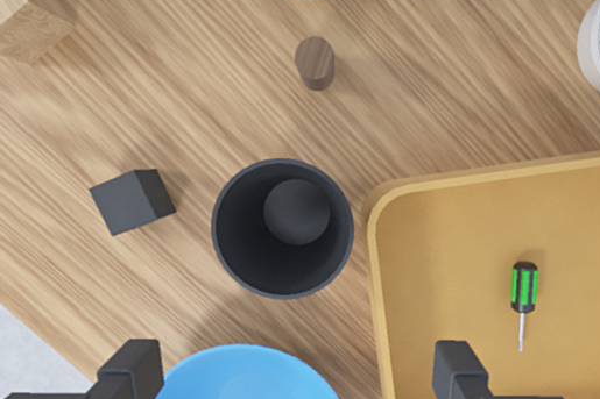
Should the hand be moved left or right to match up with the block at 28,13? left
Where does the block at 132,200 sit laterally compared with the fingertips? A rough figure will do. 15 cm to the left
How far off is the cylinder from whoever took this picture? A rough figure will do. around 28 cm
how much further does the gripper need to advance to be level with point 595,362
A rough figure will do. around 23 cm
How far away from the fingertips is the bin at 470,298? A rough figure will do. around 28 cm
Is the cup on the gripper's line, within 2.3 cm? Write 1 for yes and 0 for no. 0
please estimate depth for the screwdriver
A rough figure will do. around 33 cm
